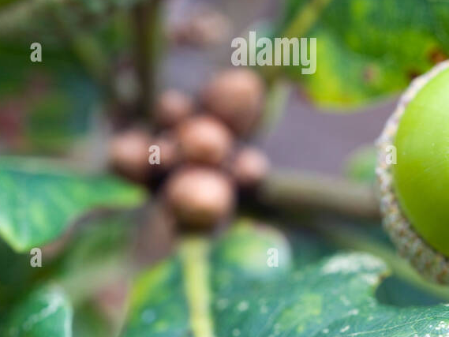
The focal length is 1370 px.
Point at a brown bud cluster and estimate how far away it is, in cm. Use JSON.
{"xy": [198, 149], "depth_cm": 10.7}
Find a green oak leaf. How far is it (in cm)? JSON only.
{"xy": [291, 331], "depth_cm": 8.7}
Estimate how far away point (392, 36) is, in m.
0.097
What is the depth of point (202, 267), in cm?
10.3
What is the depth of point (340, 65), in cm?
10.2
